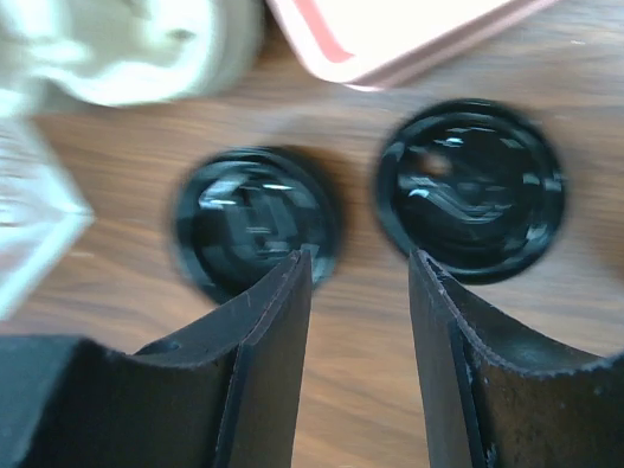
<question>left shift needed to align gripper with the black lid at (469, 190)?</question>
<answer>nope</answer>
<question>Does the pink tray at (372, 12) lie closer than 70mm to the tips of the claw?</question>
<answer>nope</answer>
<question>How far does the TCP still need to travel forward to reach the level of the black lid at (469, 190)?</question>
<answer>6.7cm</answer>
